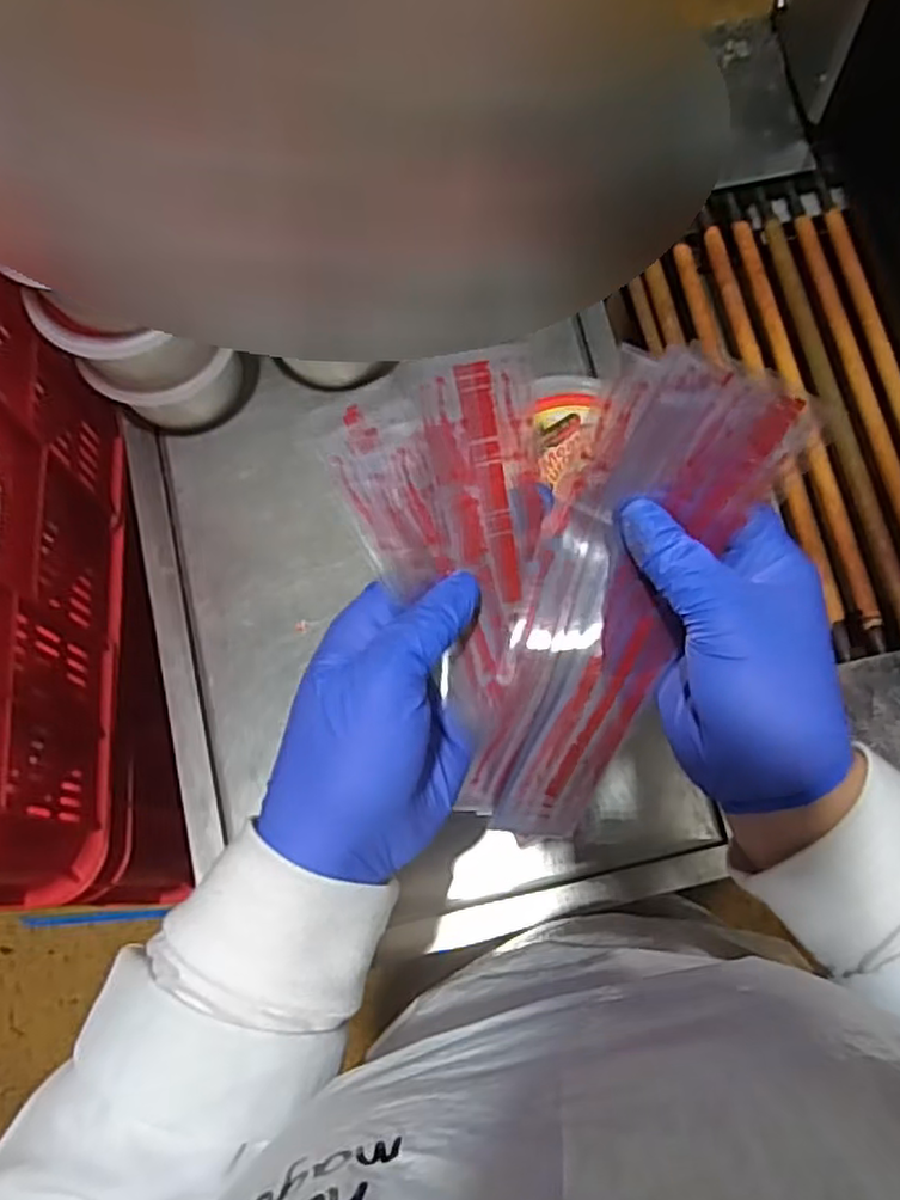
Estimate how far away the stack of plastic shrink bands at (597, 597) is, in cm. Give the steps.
Edges: (734, 363), (467, 808)
True span ≈ 20.5 cm
Span in the image = √((734 - 467)² + (808 - 363)²) = 519 px
Focal length ≈ 820 px
Distance = focal length · true span / span in the image = 820 · 20.5 / 519 = 32.4 cm
